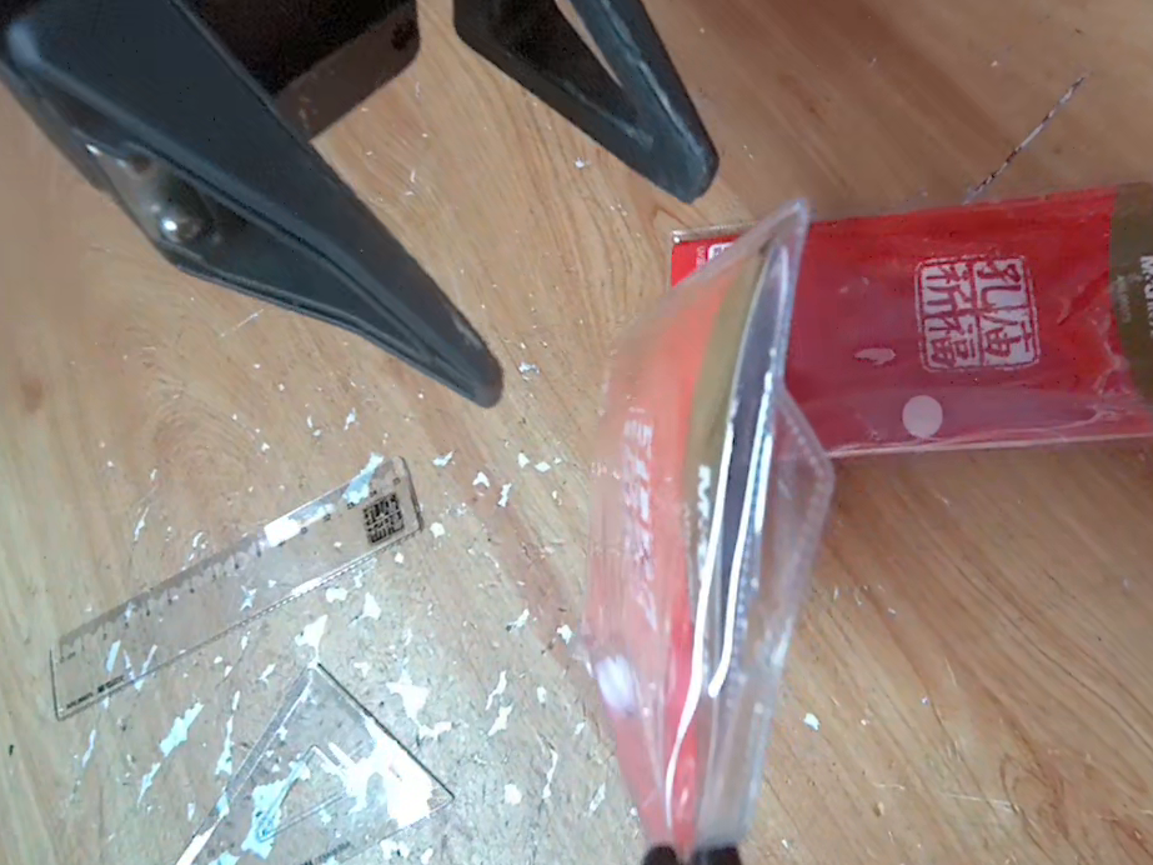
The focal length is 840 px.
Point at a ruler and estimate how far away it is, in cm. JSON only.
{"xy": [330, 534], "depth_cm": 30.6}
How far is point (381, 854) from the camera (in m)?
0.271
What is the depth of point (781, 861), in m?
0.241
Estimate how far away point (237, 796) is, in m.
0.289
